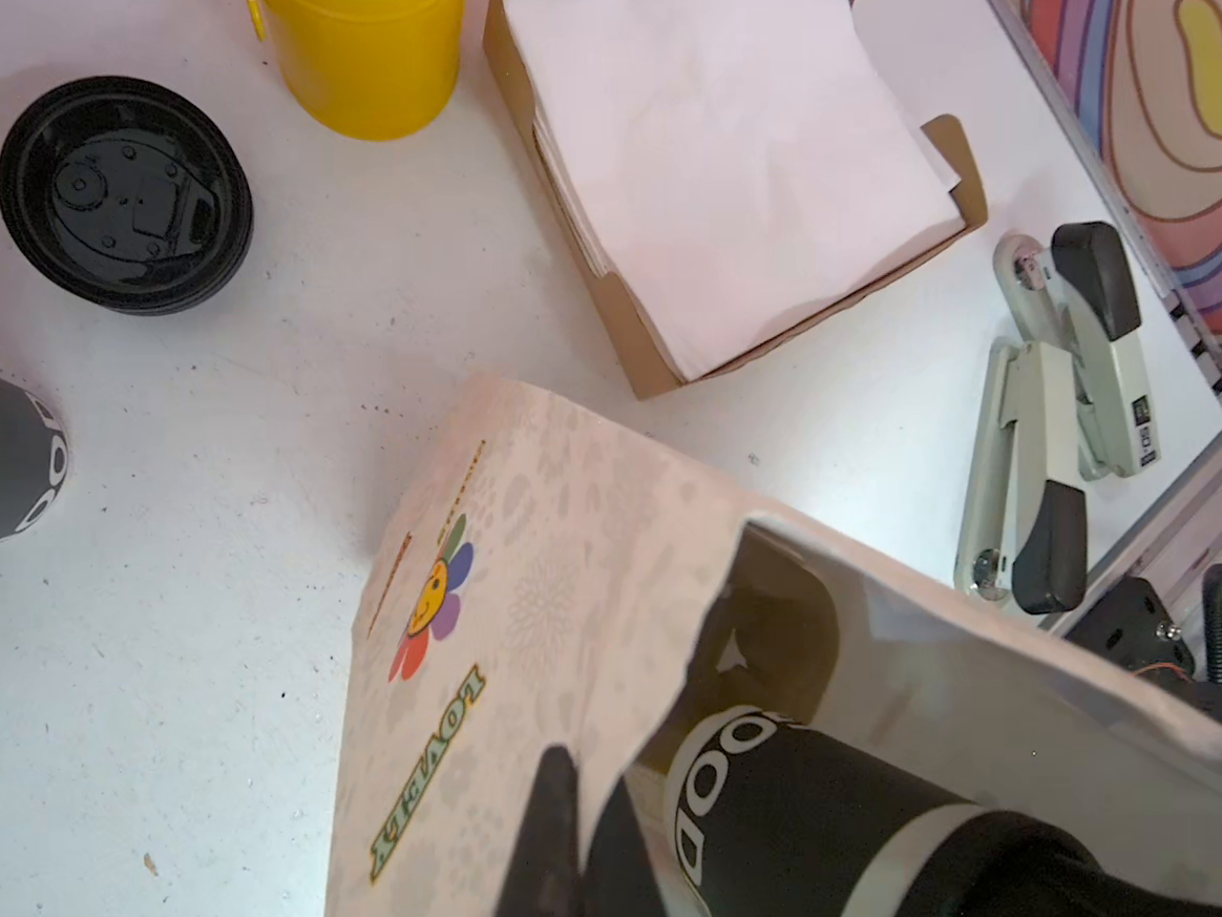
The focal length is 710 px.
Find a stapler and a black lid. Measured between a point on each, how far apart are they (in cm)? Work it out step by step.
Stapler: pixel (1068, 415), depth ≈ 40.4 cm
Black lid: pixel (117, 179), depth ≈ 31.0 cm
Offset across the image ≈ 49.5 cm
Depth offset = 40.4 - 31.0 = 9.4 cm
Total distance = √(offset across the image² + depth offset²) = √(49.5² + 9.4²) = 50.4 cm
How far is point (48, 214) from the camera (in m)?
0.300
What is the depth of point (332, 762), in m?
0.331
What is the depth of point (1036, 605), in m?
0.376
